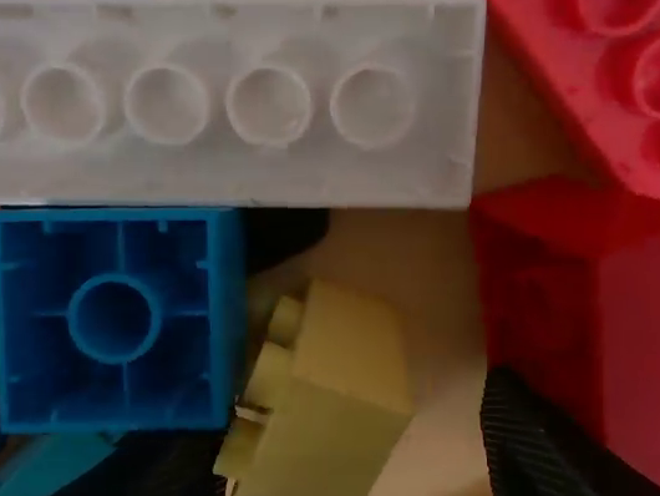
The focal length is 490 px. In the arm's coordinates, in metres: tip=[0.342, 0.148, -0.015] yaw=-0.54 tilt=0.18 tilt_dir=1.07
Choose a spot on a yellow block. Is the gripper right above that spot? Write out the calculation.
Yellow block: at (334, 404)
Going straight down, the gripper lands at: (360, 396)
Offset right in the picture ≈ -0.003 m
Offset up in the picture ≈ 0.015 m
Picture right, in the arm's axes = (cos(yaw), sin(yaw)) = (cos(-0.54), sin(-0.54)) = (0.858, -0.514)
Picture up, in the arm's axes = (-sin(yaw), cos(yaw)) = (0.514, 0.858)
Move = offset right · picture right + offset up · picture up = -0.003 · (0.858, -0.514) + 0.015 · (0.514, 0.858) = (0.005, 0.014) m
New position = tip + move = (0.342, 0.148) + (0.005, 0.014) = (0.347, 0.162) m
Distance to move = √(0.005² + 0.014²) = 0.015 m
Lined up (within 0.02 m)? 0.015 < 0.02, so yes
